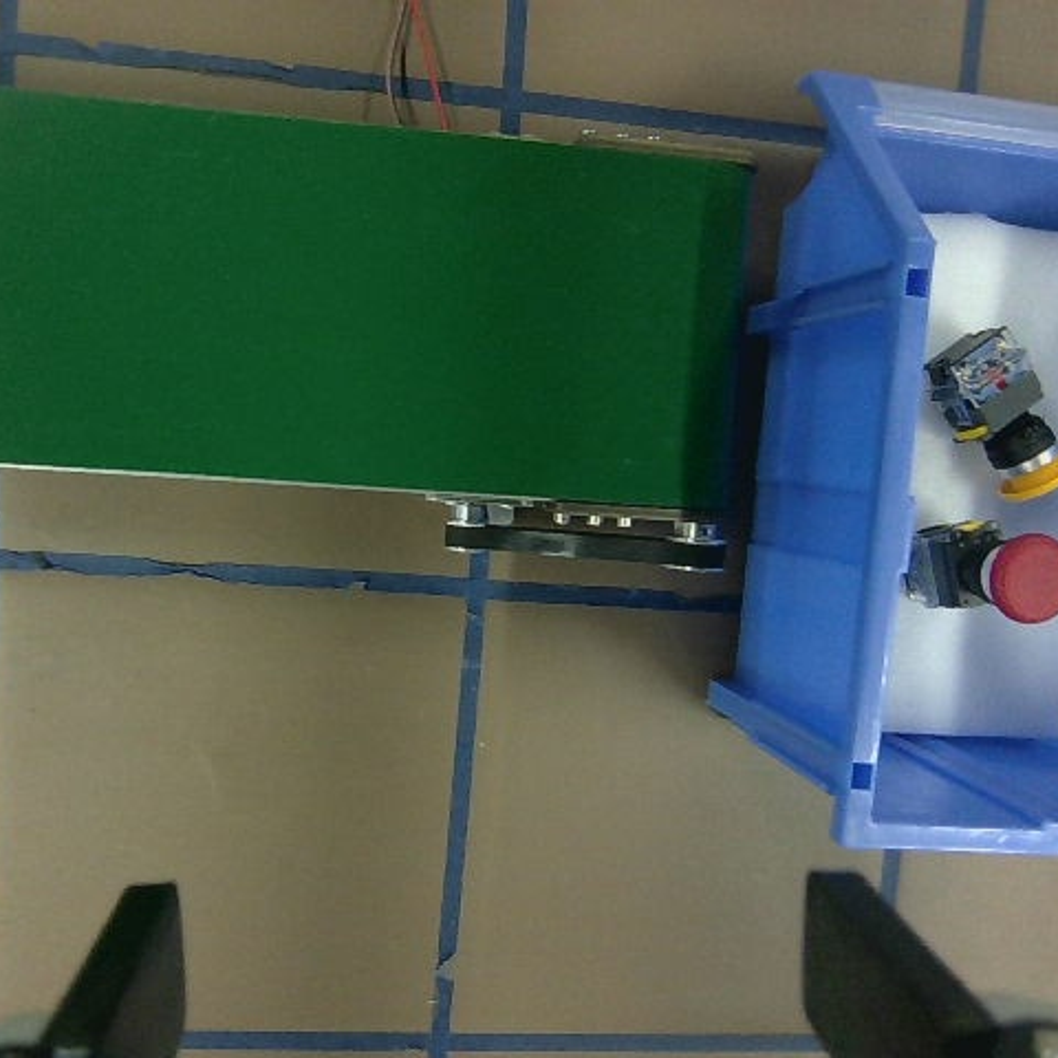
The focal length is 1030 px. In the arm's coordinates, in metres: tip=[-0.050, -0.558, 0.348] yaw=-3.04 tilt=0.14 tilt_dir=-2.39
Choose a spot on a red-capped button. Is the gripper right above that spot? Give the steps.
Red-capped button: at (1034, 571)
Where the gripper would land: (357, 628)
Error right in the picture ≈ 0.282 m
Error up in the picture ≈ 0.028 m
Picture right, in the arm's axes = (cos(yaw), sin(yaw)) = (cos(-3.04), sin(-3.04)) = (-0.995, -0.101)
Picture up, in the arm's axes = (-sin(yaw), cos(yaw)) = (0.101, -0.995)
Move = error right * picture right + error up * picture up = 0.282 * (-0.995, -0.101) + 0.028 * (0.101, -0.995) = (-0.278, -0.056) m
New position = tip + move = (-0.050, -0.558) + (-0.278, -0.056) = (-0.328, -0.614) m
Distance to move = sqrt((-0.278)^2 + (-0.056)^2) = 0.284 m
Lined up (within 0.02 m)? 0.284 >= 0.02, so no
